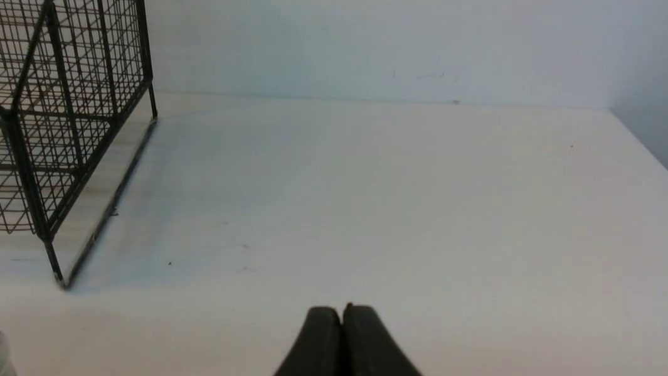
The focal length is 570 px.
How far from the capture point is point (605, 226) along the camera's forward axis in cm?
42.4

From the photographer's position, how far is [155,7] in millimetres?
540

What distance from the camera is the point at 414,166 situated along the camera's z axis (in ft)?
1.598

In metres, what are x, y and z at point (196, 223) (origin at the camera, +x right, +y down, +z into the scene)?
(-0.099, 0.025, 0.407)

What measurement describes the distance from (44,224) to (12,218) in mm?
110

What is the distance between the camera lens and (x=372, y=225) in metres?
0.413

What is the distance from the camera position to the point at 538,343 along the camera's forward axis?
32.2cm

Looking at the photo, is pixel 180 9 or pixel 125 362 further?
pixel 180 9

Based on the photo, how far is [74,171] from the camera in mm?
377

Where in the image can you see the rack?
[22, 109]

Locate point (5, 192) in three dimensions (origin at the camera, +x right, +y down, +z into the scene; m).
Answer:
(-0.246, 0.003, 0.424)

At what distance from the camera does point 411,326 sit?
12.96 inches

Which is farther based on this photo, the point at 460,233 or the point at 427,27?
the point at 427,27

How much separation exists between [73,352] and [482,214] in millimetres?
290

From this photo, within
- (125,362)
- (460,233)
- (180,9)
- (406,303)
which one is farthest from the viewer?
(180,9)

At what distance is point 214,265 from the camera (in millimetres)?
369

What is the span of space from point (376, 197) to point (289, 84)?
196mm

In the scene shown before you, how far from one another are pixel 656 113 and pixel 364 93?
30.0 cm
